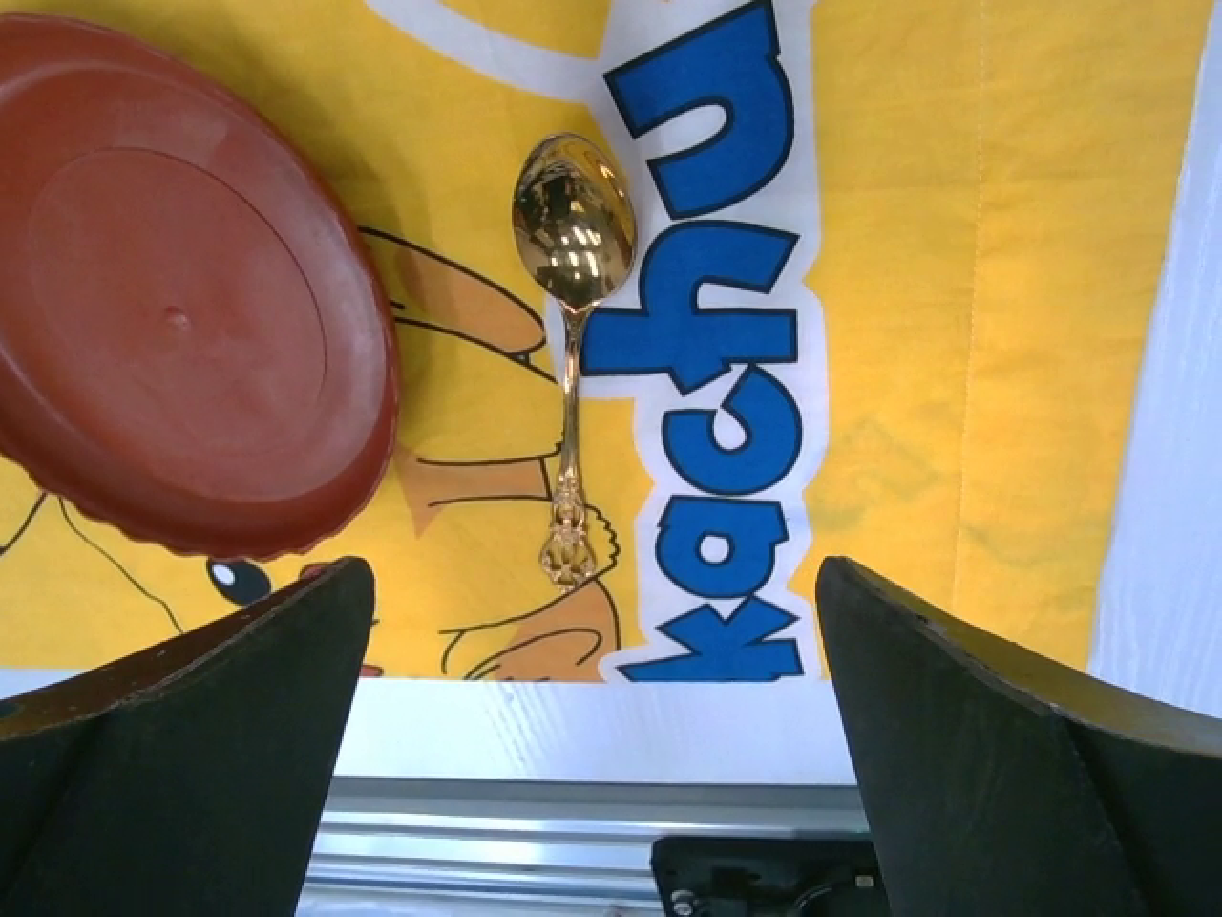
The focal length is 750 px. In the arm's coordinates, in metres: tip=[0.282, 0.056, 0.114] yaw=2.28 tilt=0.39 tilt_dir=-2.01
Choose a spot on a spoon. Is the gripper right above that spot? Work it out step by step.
Spoon: pixel (575, 224)
Going straight down, the gripper lands at: (648, 377)
Offset right in the picture ≈ -0.017 m
Offset up in the picture ≈ 0.050 m
Picture right, in the arm's axes = (cos(yaw), sin(yaw)) = (cos(2.28), sin(2.28)) = (-0.651, 0.759)
Picture up, in the arm's axes = (-sin(yaw), cos(yaw)) = (-0.759, -0.651)
Move = offset right × picture right + offset up × picture up = -0.017 × (-0.651, 0.759) + 0.050 × (-0.759, -0.651) = (-0.027, -0.045) m
New position = tip + move = (0.282, 0.056) + (-0.027, -0.045) = (0.255, 0.011) m
Length of the move = √((-0.027)² + (-0.045)²) = 0.052 m
Lined up (within 0.02 m)? 0.052 ≥ 0.02, so no
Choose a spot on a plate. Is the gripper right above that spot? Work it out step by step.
Plate: pixel (201, 367)
Going straight down, the gripper lands at: (648, 377)
Offset right in the picture ≈ -0.155 m
Offset up in the picture ≈ -0.008 m
Picture right, in the arm's axes = (cos(yaw), sin(yaw)) = (cos(2.28), sin(2.28)) = (-0.651, 0.759)
Picture up, in the arm's axes = (-sin(yaw), cos(yaw)) = (-0.759, -0.651)
Move = offset right × picture right + offset up × picture up = -0.155 × (-0.651, 0.759) + (-0.008) × (-0.759, -0.651) = (0.107, -0.112) m
New position = tip + move = (0.282, 0.056) + (0.107, -0.112) = (0.389, -0.056) m
Length of the move = √(0.107² + (-0.112)²) = 0.155 m
Lined up (within 0.02 m)? 0.155 ≥ 0.02, so no
